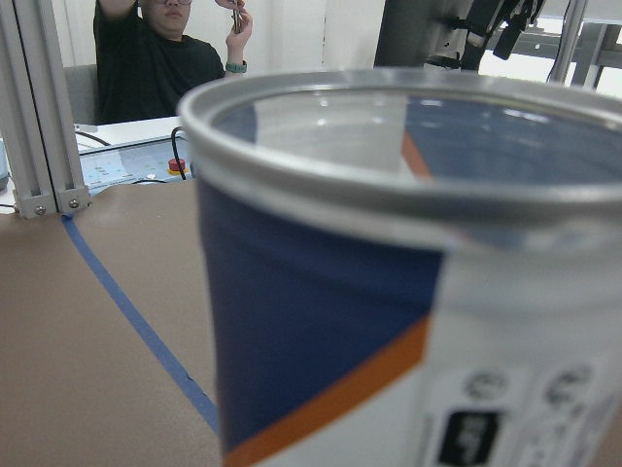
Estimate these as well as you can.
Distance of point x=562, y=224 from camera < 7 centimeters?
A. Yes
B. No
B.
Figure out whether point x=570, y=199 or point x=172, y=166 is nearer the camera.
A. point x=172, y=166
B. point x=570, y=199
B.
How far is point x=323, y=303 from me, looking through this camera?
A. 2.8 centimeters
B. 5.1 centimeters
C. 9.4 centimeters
C.
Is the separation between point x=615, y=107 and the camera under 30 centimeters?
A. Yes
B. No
A.
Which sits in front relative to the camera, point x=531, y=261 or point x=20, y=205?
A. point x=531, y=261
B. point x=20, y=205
A.
